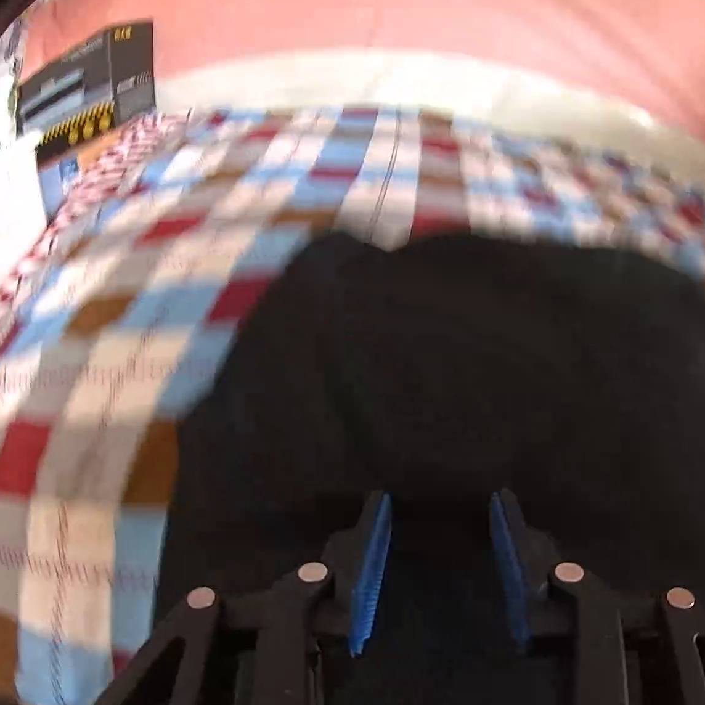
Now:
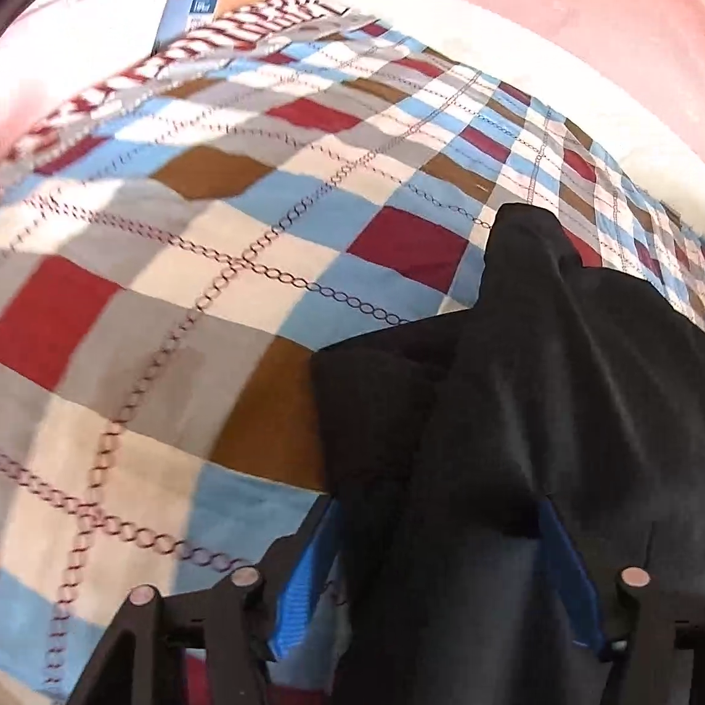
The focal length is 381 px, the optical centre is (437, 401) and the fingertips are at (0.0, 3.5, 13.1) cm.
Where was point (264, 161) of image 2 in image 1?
[133, 288]
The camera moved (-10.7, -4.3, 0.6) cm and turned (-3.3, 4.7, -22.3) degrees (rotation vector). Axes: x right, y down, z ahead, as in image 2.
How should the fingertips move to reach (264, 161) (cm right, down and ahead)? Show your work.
In image 1: (133, 288)
Lens distortion: too large to triangulate
Depth by eye: about 21.3 cm
Right of the camera: about -12.5 cm
Down from the camera: about -17.3 cm
From the fingertips = (right, down, depth) - fingertips = (-12.5, -17.3, 21.3) - (0.0, 3.5, 13.1) = (-12.5, -20.8, 8.2) cm
Between the fingers? no
